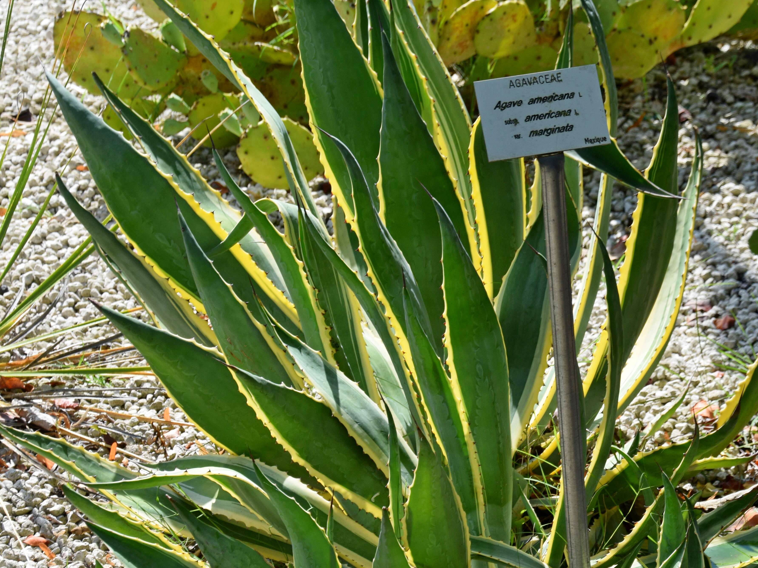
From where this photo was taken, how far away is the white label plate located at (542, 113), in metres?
About 1.268 m
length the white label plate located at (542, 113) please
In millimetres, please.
About 103 mm
